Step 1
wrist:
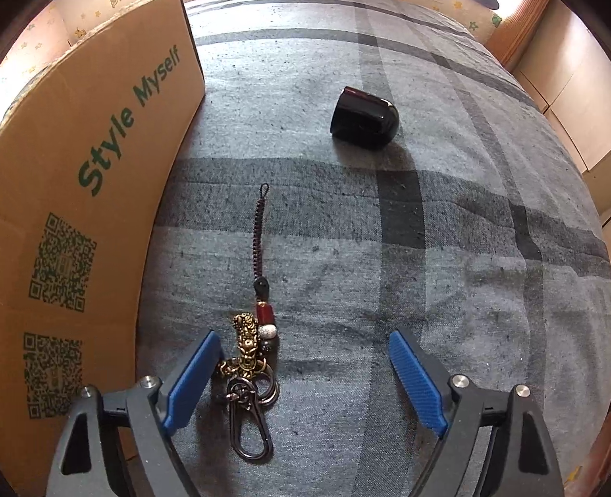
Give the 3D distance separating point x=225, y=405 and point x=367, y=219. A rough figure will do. Around 12 cm, point to point.
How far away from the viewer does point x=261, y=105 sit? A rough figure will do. Roughly 17 cm.
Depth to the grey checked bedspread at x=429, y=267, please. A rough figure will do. Maybe 12 cm.
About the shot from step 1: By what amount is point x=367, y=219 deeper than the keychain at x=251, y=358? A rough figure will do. I'd say 3 cm.
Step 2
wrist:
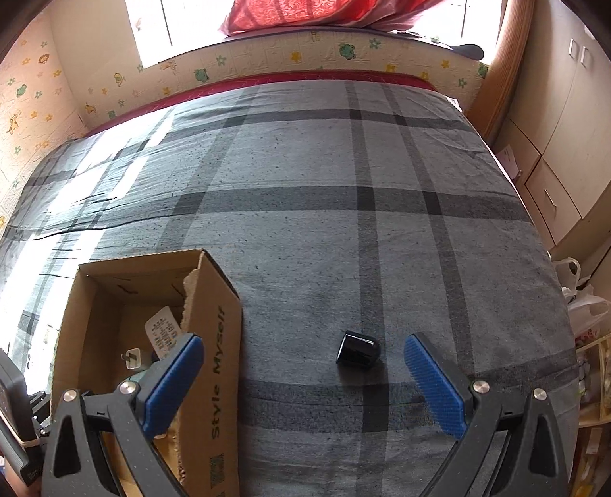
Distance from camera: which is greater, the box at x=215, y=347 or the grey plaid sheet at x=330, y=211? Farther: the grey plaid sheet
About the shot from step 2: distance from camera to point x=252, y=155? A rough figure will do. Its depth is about 47 cm.
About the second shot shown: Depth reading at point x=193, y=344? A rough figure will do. Close to 10 cm.
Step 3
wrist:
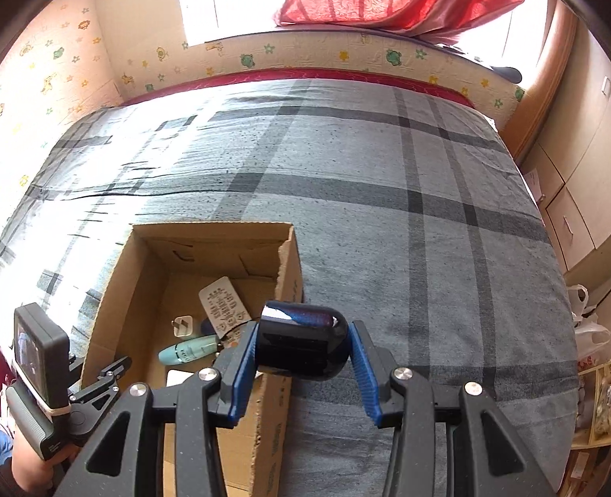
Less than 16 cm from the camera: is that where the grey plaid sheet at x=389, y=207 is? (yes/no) no
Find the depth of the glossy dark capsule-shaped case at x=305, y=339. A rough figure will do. The depth is 10 cm.
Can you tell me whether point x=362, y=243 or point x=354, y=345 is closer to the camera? Pretty sure it's point x=354, y=345.
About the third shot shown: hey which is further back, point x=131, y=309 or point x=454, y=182 That would be point x=454, y=182.
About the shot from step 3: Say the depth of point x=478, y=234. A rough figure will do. That's 35 cm.
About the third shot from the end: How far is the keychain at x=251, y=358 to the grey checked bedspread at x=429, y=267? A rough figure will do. Somewhere around 10 cm.
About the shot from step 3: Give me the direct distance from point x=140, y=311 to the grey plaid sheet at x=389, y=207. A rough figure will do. Best guess: 40 cm.
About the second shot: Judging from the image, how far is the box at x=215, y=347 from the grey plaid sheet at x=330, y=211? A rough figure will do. roughly 25 cm
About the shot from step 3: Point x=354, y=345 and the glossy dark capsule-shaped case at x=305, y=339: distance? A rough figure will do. My estimate is 2 cm.
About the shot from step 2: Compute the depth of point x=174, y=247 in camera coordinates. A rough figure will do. 35 cm or so.
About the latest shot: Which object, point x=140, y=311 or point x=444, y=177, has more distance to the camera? Point x=444, y=177 sits farther back.
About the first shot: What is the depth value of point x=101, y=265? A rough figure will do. Somewhere near 8 cm.
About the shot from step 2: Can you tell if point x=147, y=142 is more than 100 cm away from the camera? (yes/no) no
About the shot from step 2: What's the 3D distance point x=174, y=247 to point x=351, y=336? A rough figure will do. Roughly 29 cm in a straight line.
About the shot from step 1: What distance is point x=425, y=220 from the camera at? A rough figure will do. Point x=425, y=220 sits about 13 cm away.
